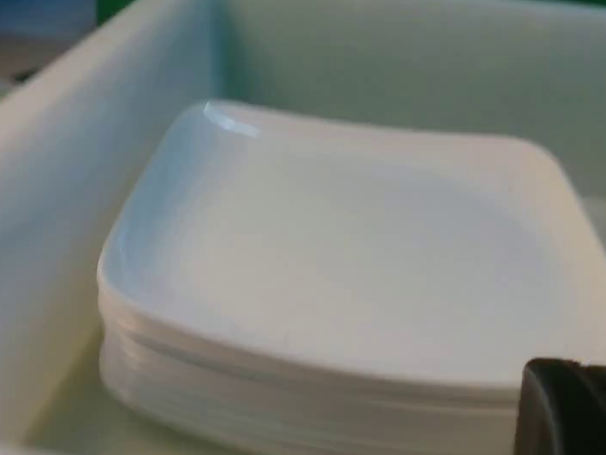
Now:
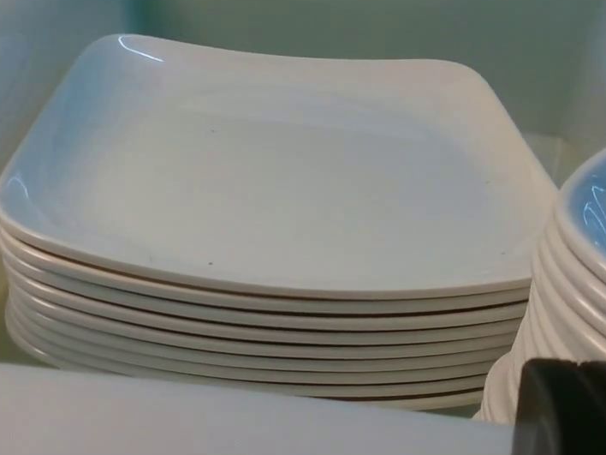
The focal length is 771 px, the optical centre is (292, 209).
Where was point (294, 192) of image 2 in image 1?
[362, 266]
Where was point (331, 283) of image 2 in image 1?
[389, 368]
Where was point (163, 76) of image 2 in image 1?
[248, 140]
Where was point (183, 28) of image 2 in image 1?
[269, 89]
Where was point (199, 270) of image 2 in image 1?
[271, 347]
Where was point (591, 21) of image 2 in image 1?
out of view
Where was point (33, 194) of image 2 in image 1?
[128, 259]
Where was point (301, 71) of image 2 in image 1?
[376, 139]
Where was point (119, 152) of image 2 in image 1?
[204, 218]
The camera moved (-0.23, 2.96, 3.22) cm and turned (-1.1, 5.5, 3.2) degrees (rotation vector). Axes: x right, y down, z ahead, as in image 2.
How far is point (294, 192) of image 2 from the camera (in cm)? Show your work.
Same point in image 1: (362, 266)
Lens distortion: small
Corrected for the turn = (362, 266) rotated by (1.1, -5.5, -3.2) degrees = (290, 249)
Disparity in y = 249 - 192 = 57 px
Pixels from centre = 249 - 209 = 40 px
Depth = (focal length * move down - pixels from centre * move ahead) / disparity = (771 * 2.96 - 40 * 3.22) / 57 = (2282.16 - 128.8) / 57 = 2153.36 / 57 = 37.8 cm
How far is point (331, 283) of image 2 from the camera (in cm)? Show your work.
Same point in image 1: (389, 368)
Lens distortion: small
Corrected for the turn = (389, 368) rotated by (1.1, -5.5, -3.2) degrees = (322, 348)
Disparity in y = 348 - 283 = 65 px
Pixels from centre = 348 - 209 = 139 px
Depth = (focal length * move down - pixels from centre * move ahead) / disparity = (771 * 2.96 - 139 * 3.22) / 65 = (2282.16 - 447.58) / 65 = 1834.58 / 65 = 28.2 cm
